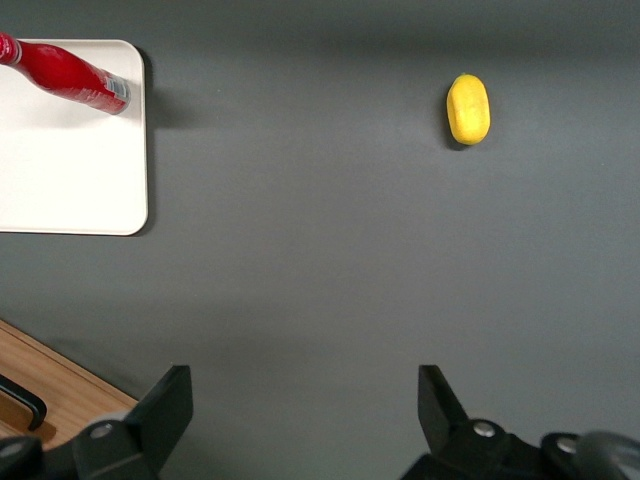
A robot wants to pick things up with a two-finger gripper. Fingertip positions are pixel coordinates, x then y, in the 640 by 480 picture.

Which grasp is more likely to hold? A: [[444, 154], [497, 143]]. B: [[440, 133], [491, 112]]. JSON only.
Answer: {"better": "B", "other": "slips"}

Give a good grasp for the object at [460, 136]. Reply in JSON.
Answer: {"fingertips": [[442, 87], [482, 143]]}

